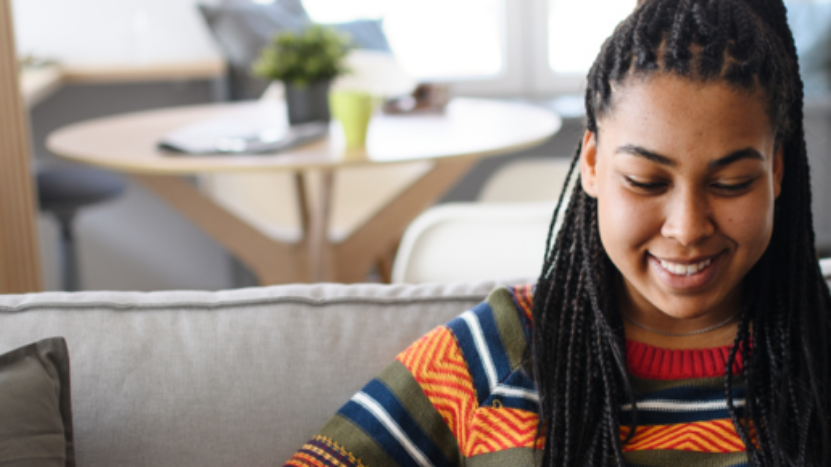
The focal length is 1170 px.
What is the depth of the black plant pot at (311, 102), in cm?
266.6
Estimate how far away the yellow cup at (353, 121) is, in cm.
248.0
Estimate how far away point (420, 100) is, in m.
3.066
